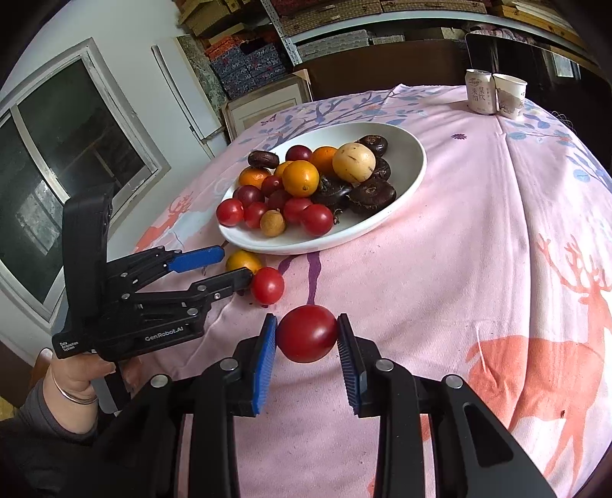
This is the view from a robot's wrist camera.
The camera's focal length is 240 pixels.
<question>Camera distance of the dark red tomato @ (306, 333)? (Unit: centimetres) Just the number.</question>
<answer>11.1</answer>
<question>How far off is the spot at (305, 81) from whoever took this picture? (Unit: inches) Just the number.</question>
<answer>39.6</answer>
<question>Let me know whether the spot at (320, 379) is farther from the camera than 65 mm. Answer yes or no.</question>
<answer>yes</answer>
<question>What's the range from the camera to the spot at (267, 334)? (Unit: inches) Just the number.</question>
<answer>4.0</answer>
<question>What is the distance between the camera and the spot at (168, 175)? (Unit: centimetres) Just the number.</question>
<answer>117.3</answer>
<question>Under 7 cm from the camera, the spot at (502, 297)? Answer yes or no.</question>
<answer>no</answer>
